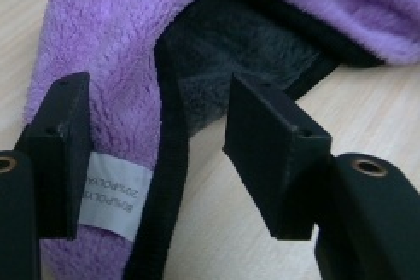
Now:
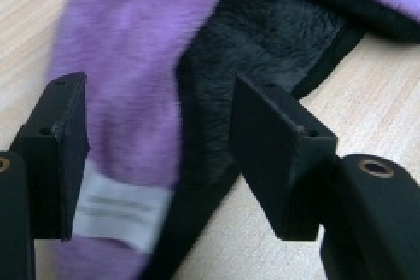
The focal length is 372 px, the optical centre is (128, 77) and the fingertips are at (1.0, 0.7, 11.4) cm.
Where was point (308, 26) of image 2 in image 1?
[288, 48]
